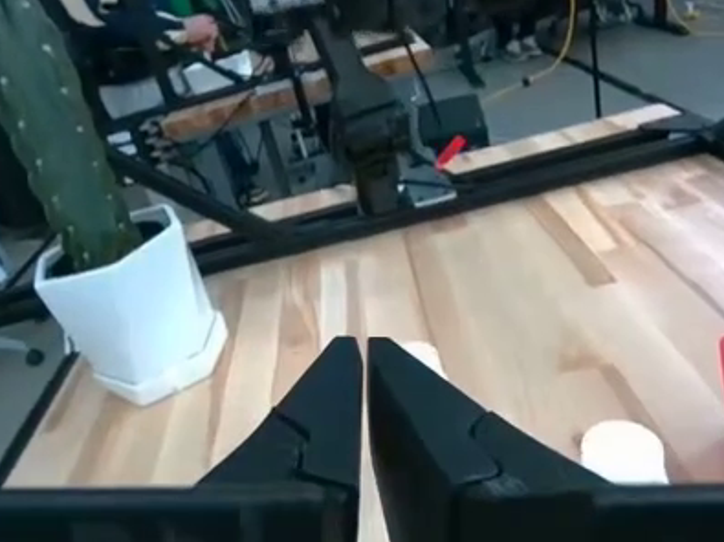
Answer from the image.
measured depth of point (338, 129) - 0.671 m
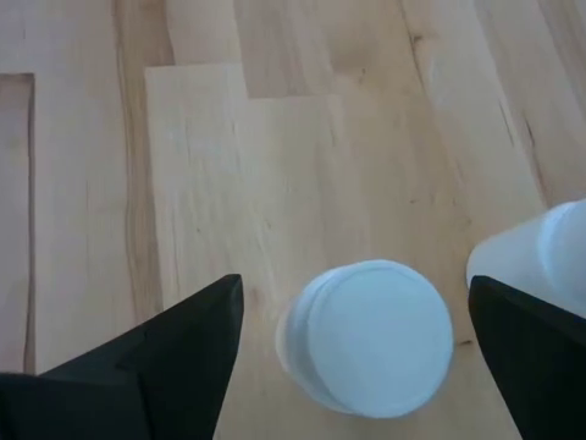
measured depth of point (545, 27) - 0.219 m
